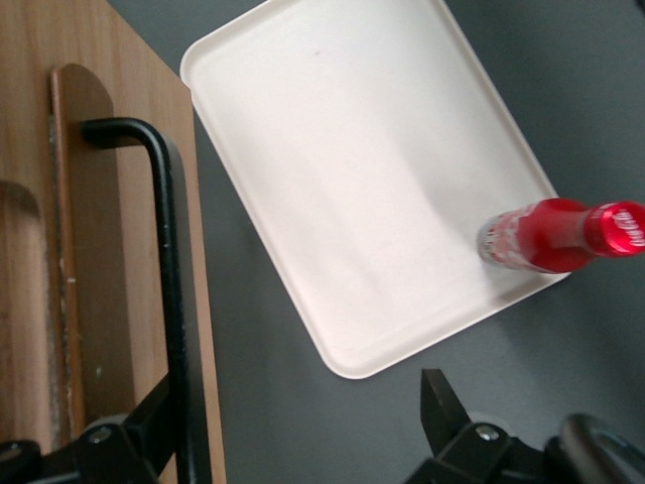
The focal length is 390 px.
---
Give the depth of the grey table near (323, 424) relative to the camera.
It's roughly 39.4 cm from the lens.
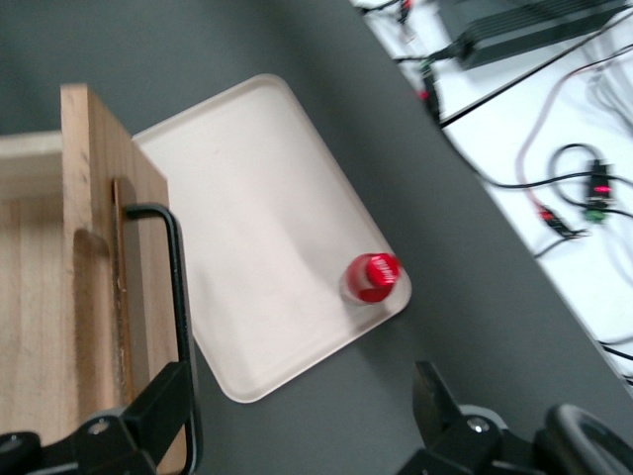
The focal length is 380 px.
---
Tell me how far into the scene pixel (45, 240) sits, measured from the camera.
It's 29.0 cm away.
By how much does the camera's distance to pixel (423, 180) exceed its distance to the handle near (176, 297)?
The gap is 33.5 cm.
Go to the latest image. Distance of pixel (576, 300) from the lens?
The camera is 52.1 cm from pixel (576, 300).
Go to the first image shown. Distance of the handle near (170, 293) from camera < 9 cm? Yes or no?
no
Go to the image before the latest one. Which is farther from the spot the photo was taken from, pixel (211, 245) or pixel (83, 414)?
The farther one is pixel (211, 245).
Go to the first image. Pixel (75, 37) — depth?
Roughly 14.7 cm from the viewpoint.
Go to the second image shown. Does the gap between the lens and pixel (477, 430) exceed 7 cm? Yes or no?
yes
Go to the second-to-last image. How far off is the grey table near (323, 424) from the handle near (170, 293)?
Around 31.8 cm, point to point.
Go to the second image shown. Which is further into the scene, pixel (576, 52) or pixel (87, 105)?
Pixel (576, 52) is further.
